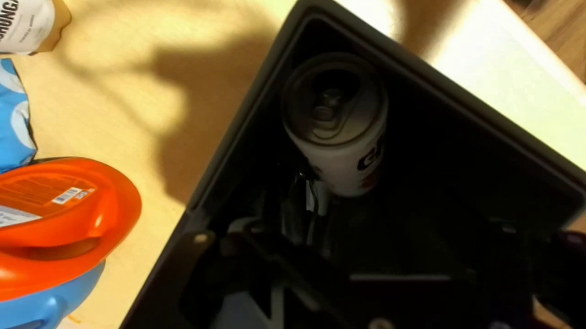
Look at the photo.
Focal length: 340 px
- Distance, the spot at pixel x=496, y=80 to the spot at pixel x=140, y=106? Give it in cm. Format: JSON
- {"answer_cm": 52}
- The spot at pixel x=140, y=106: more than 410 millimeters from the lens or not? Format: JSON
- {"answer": true}
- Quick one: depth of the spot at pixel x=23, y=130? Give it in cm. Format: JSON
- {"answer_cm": 52}
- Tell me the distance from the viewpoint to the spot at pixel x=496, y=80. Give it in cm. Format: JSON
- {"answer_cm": 46}
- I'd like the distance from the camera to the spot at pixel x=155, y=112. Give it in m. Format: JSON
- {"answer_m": 0.52}
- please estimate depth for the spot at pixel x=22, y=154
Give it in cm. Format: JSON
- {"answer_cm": 53}
